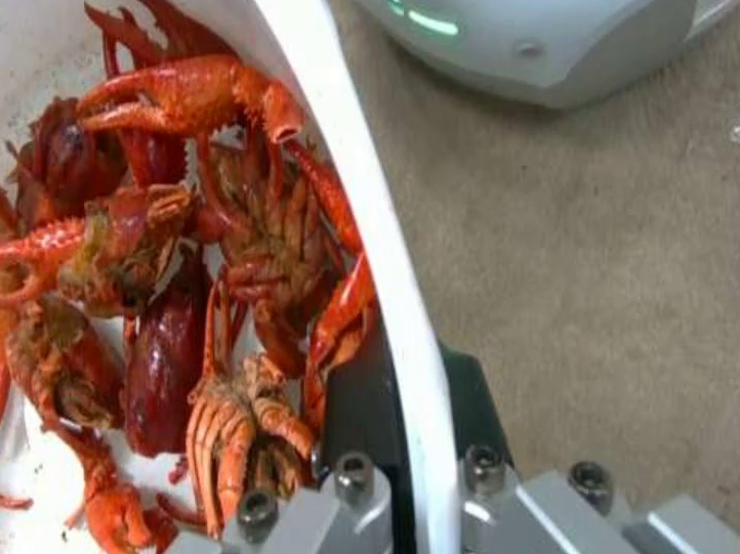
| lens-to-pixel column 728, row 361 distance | 623 millimeters. |
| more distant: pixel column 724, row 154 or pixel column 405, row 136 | Pixel column 405, row 136. |
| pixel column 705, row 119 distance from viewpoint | 641 millimeters. |
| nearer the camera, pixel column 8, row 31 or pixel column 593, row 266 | Pixel column 8, row 31. |
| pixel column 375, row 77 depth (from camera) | 800 millimeters. |
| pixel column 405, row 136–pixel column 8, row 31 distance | 637 millimeters. |
